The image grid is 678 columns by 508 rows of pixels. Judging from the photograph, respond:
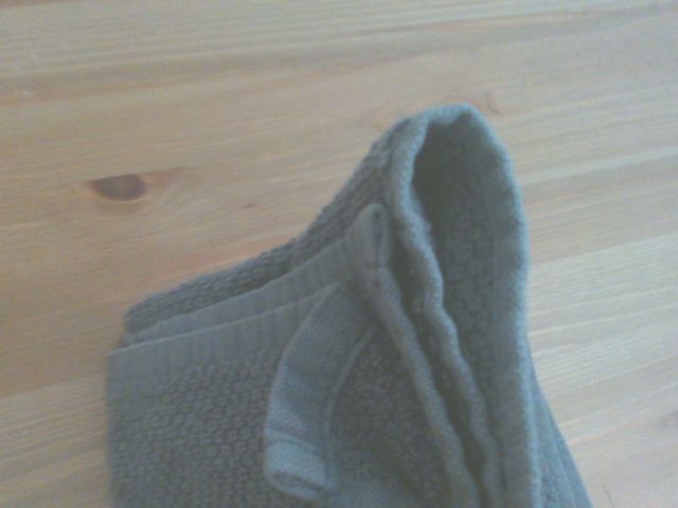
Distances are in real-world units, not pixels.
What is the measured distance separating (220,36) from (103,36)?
6.2 cm

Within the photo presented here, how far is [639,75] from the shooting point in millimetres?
411

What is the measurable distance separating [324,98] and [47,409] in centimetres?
21.0

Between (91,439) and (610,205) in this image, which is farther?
(610,205)

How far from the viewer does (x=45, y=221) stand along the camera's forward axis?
0.308 meters

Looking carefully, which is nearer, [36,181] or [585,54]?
[36,181]

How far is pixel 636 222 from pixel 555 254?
5.9 centimetres

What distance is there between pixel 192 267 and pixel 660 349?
0.839 feet

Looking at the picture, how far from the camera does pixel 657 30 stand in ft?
1.400

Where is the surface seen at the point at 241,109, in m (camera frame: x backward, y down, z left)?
(-0.346, -0.082, 0.051)

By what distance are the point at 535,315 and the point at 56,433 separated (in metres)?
0.240

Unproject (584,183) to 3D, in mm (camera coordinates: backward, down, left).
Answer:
(-377, -46, -145)

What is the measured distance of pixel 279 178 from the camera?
337 mm

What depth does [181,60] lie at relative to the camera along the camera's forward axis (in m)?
0.350

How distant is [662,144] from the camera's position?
1.308ft

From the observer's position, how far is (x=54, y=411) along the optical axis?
0.280m

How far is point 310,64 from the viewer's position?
1.188 feet

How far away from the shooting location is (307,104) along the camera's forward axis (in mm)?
354

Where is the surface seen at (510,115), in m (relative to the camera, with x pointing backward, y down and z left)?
(-0.380, -0.086, -0.103)

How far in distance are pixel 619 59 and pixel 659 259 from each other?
0.134 meters
